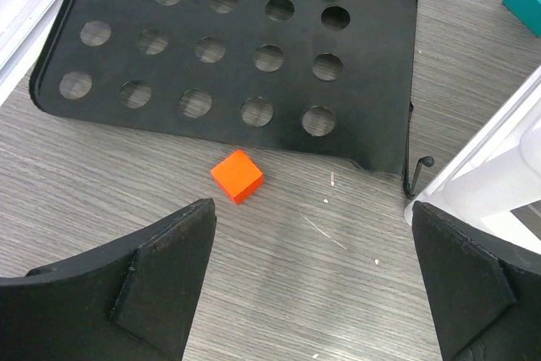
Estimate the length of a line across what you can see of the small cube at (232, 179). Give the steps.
True span ≈ 2.7 cm
Opposite edges: (222, 189), (253, 163)
Span in the image = √((253 - 222)² + (189 - 163)²) = 40 px
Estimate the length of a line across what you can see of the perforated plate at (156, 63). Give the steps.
True span ≈ 28.4 cm
Opposite edges: (47, 42), (412, 74)
Span in the image = √((412 - 47)² + (74 - 42)²) = 366 px
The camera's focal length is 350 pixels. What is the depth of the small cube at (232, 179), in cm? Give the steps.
Distance from the camera = focal length · true span / span in the image = 350 · 2.7 / 40 = 23.6 cm
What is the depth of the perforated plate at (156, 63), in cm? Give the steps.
Distance from the camera = focal length · true span / span in the image = 350 · 28.4 / 366 = 27.2 cm
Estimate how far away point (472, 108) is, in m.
0.29
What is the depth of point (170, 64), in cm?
26.6
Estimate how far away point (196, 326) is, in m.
0.22
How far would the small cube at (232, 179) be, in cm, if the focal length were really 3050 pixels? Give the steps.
Distance from the camera = focal length · true span / span in the image = 3050 · 2.7 / 40 = 205.9 cm
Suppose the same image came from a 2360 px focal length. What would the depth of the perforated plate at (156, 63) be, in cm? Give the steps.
Distance from the camera = focal length · true span / span in the image = 2360 · 28.4 / 366 = 183.1 cm
